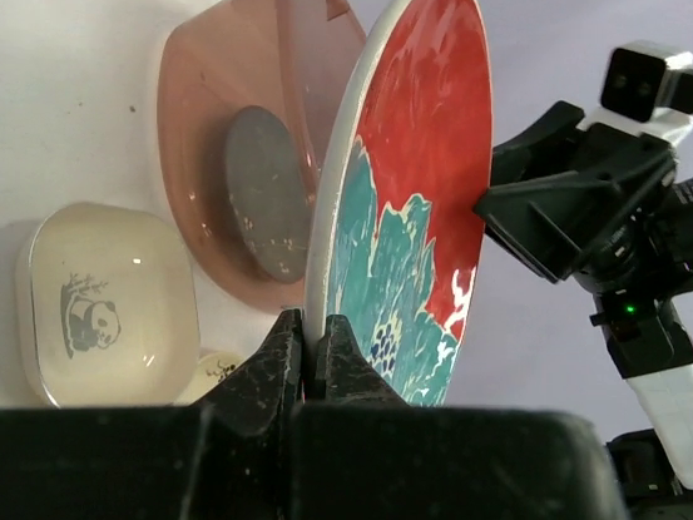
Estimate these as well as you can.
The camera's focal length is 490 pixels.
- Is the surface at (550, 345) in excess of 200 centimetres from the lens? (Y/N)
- N.
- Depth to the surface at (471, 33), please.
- 21 centimetres.
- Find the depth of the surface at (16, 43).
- 33 centimetres.
